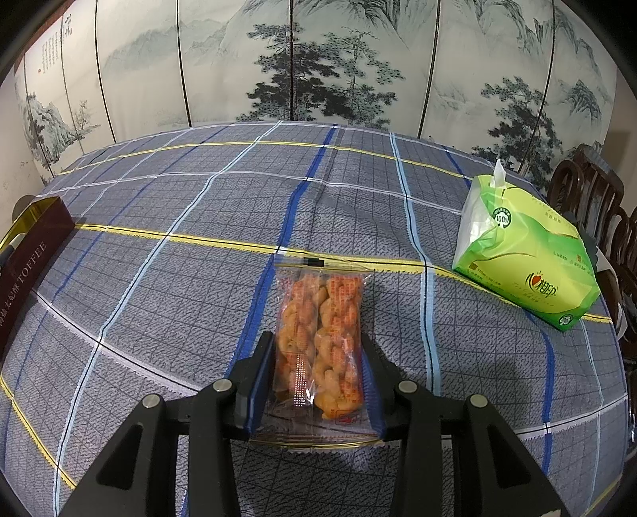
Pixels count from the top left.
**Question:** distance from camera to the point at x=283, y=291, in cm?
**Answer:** about 12.4 cm

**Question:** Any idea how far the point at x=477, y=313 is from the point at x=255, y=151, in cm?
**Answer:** about 31.3 cm

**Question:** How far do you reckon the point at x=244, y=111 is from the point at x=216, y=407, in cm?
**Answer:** about 101.2 cm

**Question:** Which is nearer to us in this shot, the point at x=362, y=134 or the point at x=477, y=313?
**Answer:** the point at x=477, y=313

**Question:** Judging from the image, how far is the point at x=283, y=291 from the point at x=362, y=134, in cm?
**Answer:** about 35.2 cm

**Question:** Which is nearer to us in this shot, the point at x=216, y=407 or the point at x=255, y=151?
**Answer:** the point at x=216, y=407

